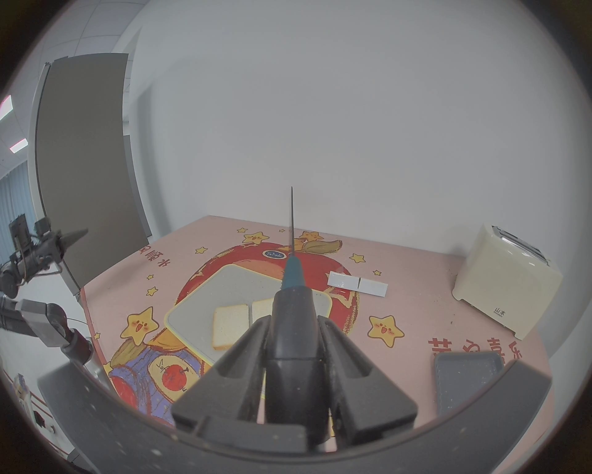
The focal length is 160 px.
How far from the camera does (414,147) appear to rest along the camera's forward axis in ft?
1.068

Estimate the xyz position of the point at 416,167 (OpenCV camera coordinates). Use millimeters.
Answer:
(321, -185, 344)

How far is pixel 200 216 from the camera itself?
0.715 m

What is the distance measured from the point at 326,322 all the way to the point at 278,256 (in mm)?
331

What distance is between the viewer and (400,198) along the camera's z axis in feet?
1.292

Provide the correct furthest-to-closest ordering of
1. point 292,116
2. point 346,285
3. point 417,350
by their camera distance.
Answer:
point 292,116
point 346,285
point 417,350

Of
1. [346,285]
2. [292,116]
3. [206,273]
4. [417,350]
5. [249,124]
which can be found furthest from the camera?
[249,124]

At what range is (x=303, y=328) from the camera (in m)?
0.067

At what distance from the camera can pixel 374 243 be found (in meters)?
0.464

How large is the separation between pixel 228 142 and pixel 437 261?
0.788m

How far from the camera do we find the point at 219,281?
314 millimetres

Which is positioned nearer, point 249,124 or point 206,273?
point 206,273

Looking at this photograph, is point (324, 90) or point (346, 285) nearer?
point (346, 285)

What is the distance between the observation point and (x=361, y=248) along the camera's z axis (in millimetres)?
435

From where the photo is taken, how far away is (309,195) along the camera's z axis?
0.489m

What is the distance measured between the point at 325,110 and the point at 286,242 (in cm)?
39.4

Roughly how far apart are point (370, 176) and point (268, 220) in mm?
370

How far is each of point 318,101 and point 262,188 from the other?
0.326 meters

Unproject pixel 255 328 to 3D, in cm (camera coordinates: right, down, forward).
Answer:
(-2.1, 4.7, 7.5)

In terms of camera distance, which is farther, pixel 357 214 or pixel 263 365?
pixel 357 214

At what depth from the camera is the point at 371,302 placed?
0.270 m

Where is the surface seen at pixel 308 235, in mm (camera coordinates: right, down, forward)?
(42, -3, 505)

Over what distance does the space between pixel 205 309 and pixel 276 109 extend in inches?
21.65
